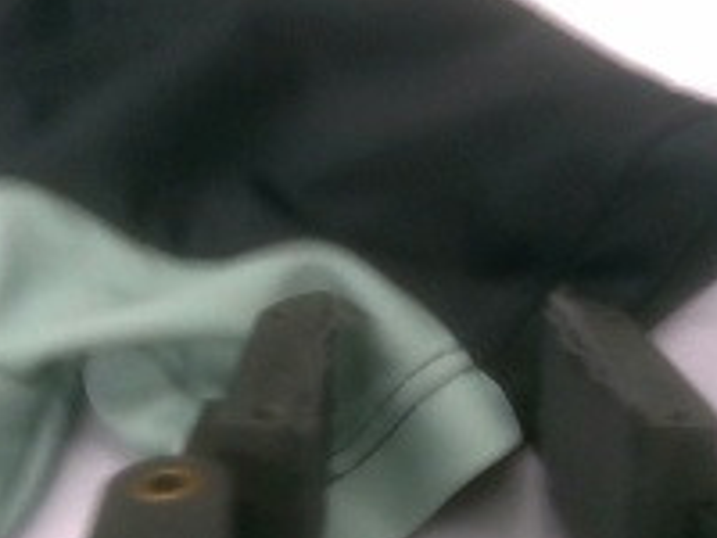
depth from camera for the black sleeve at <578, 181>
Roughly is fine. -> 4 in.
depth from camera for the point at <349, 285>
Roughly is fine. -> 4 in.
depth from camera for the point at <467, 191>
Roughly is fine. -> 5 in.
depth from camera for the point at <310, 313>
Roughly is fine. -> 4 in.
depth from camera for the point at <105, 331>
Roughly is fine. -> 5 in.
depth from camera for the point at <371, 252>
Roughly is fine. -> 5 in.
